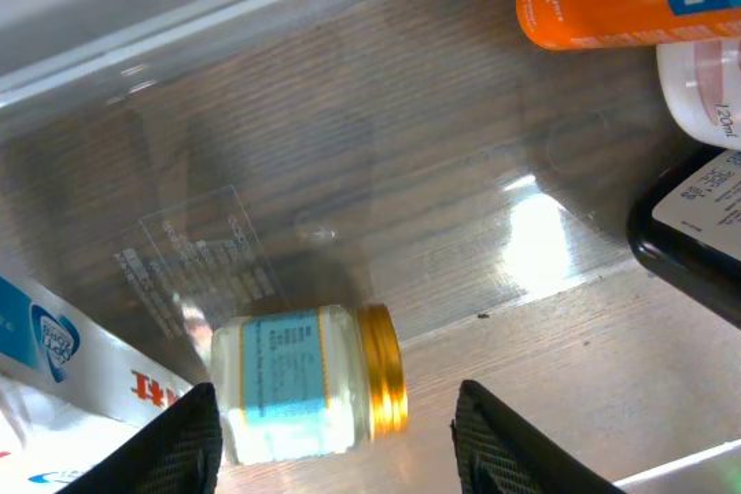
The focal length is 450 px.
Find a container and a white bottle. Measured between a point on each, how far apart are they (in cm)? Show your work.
Container: at (308, 375), depth ≈ 11.7 cm
White bottle: at (719, 74), depth ≈ 10.8 cm
Gap in the image plane ≈ 12.7 cm
Depth gap = 11.7 - 10.8 = 0.9 cm
Total distance = √(gap in the image plane² + depth gap²) = √(12.7² + 0.9²) = 12.7 cm
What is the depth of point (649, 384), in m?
0.193
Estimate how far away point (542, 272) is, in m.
0.158
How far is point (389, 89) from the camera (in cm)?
12.4
